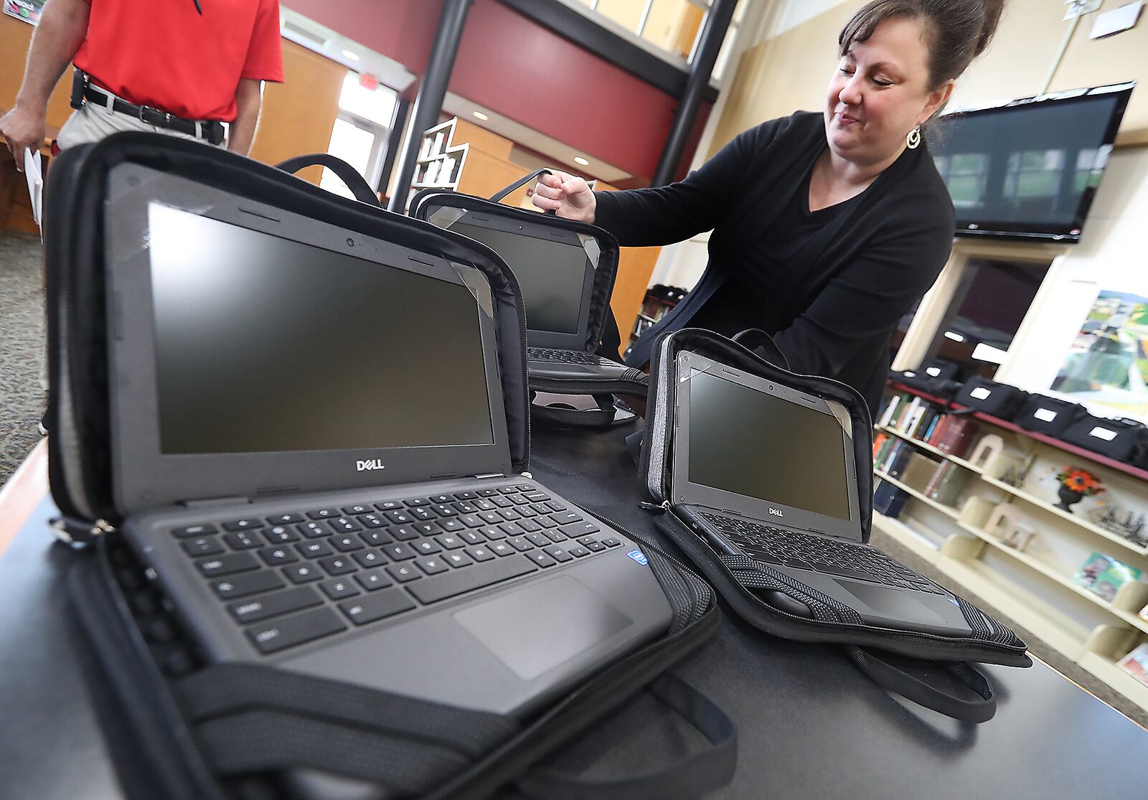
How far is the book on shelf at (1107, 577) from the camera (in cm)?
260.4
